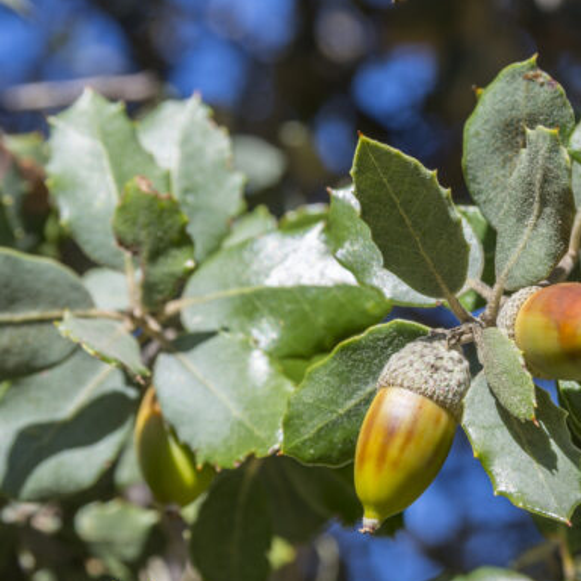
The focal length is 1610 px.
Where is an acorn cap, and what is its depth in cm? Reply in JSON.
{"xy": [430, 374], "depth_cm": 23.0}
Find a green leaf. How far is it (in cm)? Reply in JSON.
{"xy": [280, 294], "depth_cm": 27.1}
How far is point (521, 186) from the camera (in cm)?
23.1
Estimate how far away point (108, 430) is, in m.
0.287
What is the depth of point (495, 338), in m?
0.229
